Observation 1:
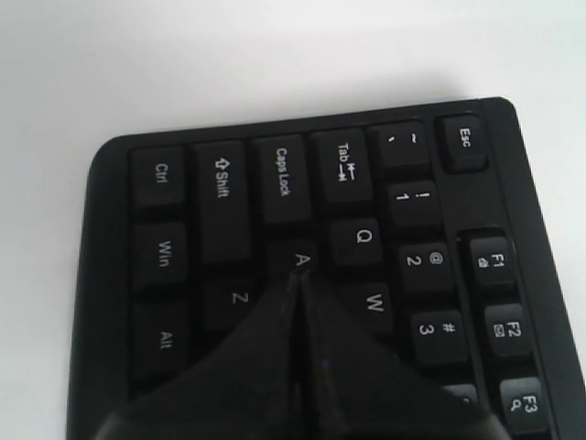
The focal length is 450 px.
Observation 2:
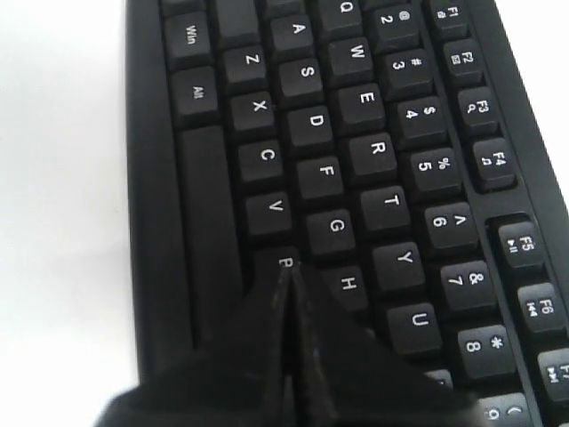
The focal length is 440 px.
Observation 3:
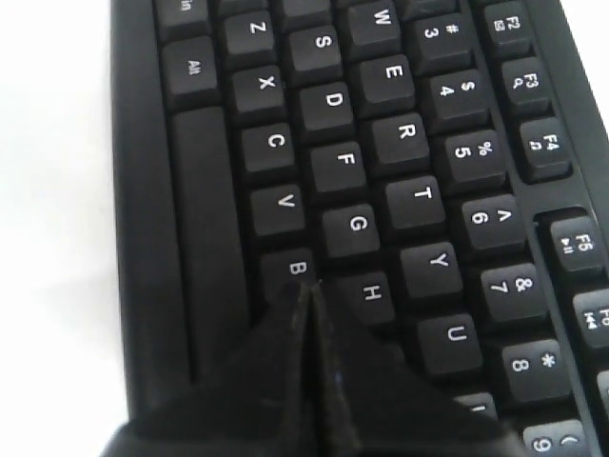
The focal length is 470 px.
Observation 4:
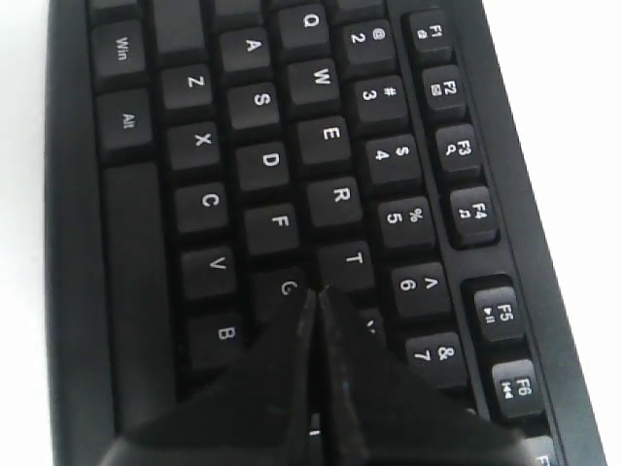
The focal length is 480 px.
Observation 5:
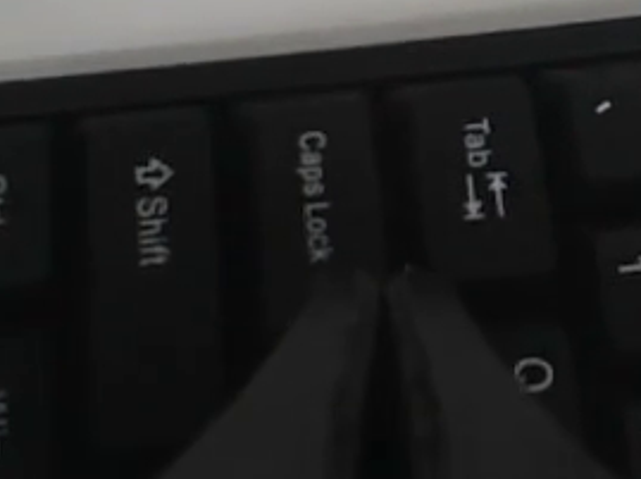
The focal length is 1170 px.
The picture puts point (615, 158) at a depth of 0.134 m.
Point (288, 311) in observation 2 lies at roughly 0.097 m from the camera.
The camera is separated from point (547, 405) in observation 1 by 0.121 m.
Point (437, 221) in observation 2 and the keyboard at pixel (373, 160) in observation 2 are 0.028 m apart.
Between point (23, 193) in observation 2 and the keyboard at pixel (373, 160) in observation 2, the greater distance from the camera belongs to point (23, 193) in observation 2.
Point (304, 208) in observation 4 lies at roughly 0.137 m from the camera.
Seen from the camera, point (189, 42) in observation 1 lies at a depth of 0.171 m.
